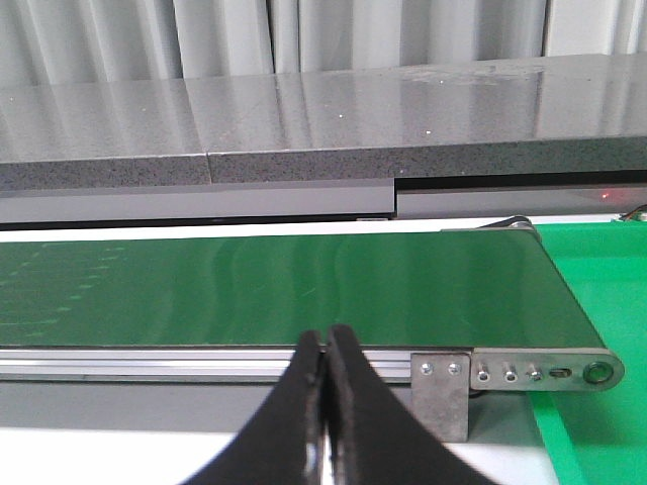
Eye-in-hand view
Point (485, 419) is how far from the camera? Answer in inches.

12.9in

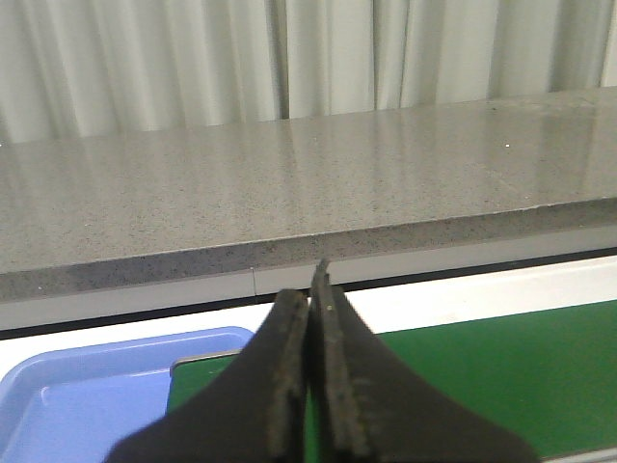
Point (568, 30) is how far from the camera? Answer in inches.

47.5in

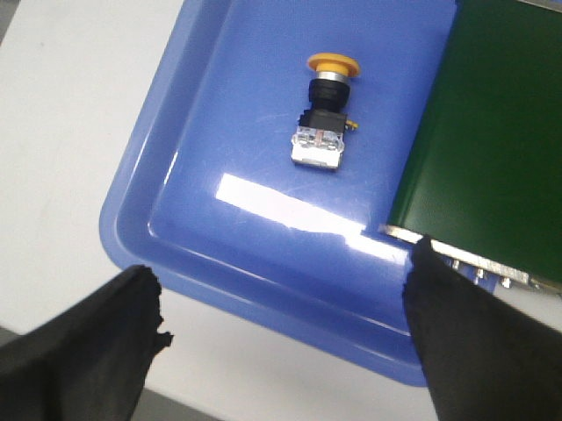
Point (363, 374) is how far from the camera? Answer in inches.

11.5in

